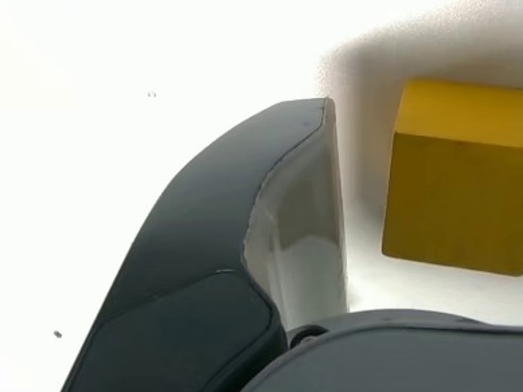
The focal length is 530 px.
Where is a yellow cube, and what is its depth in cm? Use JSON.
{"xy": [472, 164], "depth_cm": 13.1}
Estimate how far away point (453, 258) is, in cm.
14.4
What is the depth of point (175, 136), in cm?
19.5
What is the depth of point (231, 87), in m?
0.180
